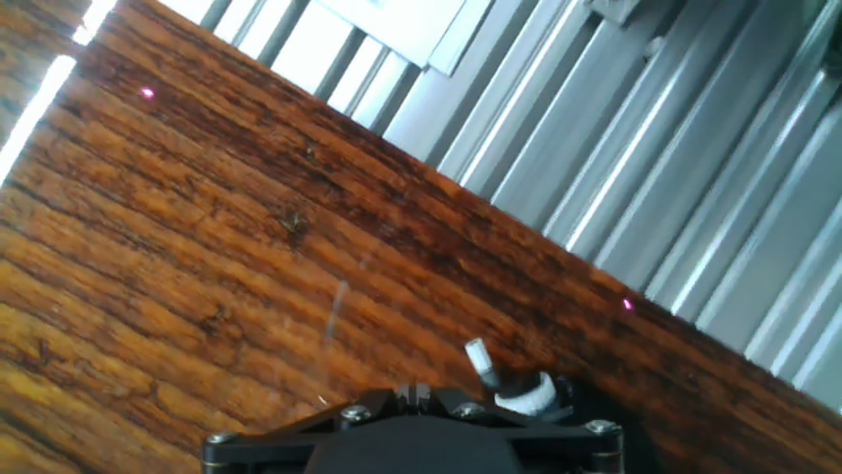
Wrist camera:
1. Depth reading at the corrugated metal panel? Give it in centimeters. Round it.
37
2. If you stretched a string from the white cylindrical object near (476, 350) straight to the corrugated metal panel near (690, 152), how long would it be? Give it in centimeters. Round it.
18
